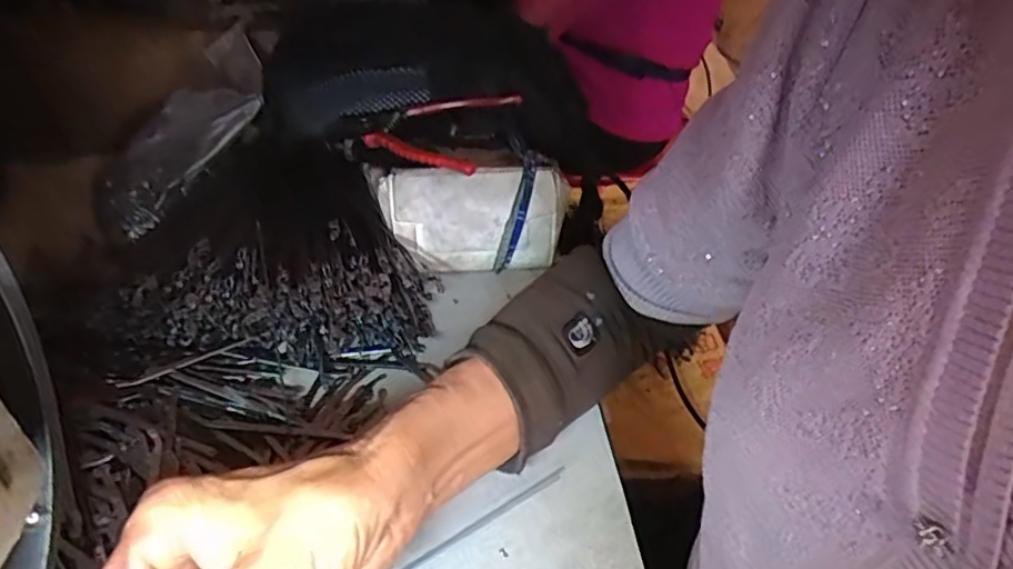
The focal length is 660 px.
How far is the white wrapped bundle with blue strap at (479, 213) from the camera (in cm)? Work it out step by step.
Edges: (369, 186), (568, 186)
Physical size ≈ 14.4 cm
Size in the image = 568 - 369 = 199 px
Distance from the camera = focal length * physical size / size in the image = 660 * 14.4 / 199 = 47.8 cm
